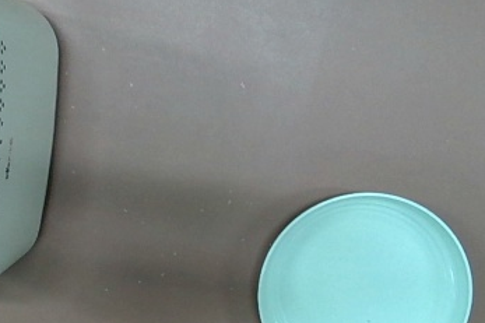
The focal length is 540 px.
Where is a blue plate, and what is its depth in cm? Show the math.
Location: (365, 287)
Opposite edges: (264, 264), (467, 318)
Size in the image = √((467 − 264)² + (318 − 264)²) = 210 px
Physical size ≈ 19.8 cm
Distance from the camera = focal length × physical size / size in the image = 540 × 19.8 / 210 = 50.9 cm
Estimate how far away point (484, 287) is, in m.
0.524
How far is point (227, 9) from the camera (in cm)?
50.4
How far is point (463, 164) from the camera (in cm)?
51.0
